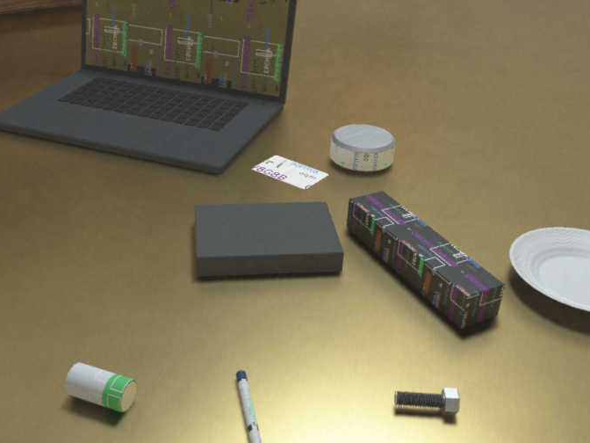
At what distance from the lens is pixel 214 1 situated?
1.09m

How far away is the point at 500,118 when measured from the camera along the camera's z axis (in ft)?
3.68

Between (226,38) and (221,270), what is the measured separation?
50.1 cm

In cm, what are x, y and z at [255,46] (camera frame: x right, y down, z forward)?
(-5.9, -26.5, 108.7)

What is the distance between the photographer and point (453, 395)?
0.57 m

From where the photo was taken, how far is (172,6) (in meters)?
1.11

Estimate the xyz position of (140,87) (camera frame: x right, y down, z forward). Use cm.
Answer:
(-24.4, -21.1, 112.6)

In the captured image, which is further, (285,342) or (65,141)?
(65,141)

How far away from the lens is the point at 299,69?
1270 mm

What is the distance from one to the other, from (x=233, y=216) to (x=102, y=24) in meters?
0.55

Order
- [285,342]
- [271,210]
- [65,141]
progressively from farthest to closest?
[65,141] > [271,210] > [285,342]

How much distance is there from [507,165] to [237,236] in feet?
1.40

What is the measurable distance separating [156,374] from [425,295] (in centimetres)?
27.4

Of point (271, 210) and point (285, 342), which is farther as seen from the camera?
point (271, 210)

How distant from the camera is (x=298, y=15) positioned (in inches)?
62.02

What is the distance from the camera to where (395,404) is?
575mm

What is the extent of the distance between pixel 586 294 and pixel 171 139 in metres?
0.55

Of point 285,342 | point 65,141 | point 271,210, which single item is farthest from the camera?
point 65,141

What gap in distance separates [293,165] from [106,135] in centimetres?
25.8

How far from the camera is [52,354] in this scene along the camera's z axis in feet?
2.01

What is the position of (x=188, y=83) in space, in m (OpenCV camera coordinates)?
(-0.169, -0.220, 1.139)

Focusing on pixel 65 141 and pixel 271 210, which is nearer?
pixel 271 210

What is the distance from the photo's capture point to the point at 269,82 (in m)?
1.10
